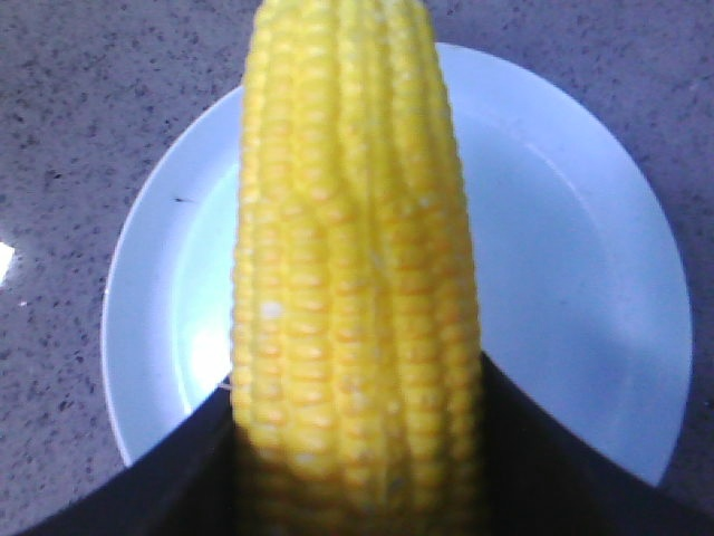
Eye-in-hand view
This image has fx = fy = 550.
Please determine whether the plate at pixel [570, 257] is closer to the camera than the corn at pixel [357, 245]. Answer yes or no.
No.
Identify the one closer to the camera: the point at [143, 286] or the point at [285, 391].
The point at [285, 391].
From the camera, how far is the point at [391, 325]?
3.3 inches.
